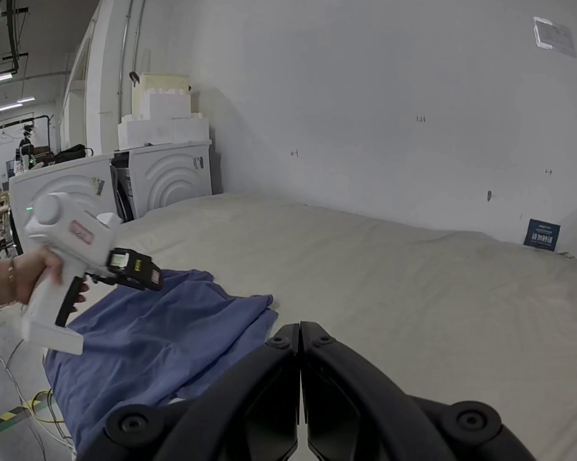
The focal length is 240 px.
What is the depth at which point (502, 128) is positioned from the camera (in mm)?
624

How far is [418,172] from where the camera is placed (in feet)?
2.94

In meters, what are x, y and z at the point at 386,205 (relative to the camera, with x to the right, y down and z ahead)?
(0.448, -0.113, 1.024)

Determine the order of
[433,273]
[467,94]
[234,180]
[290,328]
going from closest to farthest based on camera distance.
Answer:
1. [290,328]
2. [433,273]
3. [467,94]
4. [234,180]

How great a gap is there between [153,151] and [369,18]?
1.27 meters

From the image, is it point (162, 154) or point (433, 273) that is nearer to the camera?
point (433, 273)

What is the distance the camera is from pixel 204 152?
1406 mm

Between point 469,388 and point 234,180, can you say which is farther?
point 234,180

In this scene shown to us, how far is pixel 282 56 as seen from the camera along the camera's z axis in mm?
1069

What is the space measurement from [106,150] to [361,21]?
1.98 metres

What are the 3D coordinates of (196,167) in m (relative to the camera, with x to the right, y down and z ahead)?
(-0.576, -0.383, 1.379)

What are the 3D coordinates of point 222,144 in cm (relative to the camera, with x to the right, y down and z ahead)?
(-45.4, -58.0, 151.6)

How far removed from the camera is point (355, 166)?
1055 millimetres

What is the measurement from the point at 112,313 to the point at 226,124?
1356 millimetres

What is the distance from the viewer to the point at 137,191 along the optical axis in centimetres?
109.2

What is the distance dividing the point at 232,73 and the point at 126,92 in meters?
1.03

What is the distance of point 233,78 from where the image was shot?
1297mm

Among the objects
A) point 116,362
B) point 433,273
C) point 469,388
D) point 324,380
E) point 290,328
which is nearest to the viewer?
point 324,380

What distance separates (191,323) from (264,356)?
1.343 feet

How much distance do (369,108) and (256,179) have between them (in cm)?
78.3

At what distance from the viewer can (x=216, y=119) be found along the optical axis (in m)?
1.48

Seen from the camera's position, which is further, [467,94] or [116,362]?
[467,94]

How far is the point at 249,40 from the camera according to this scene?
114.0 centimetres
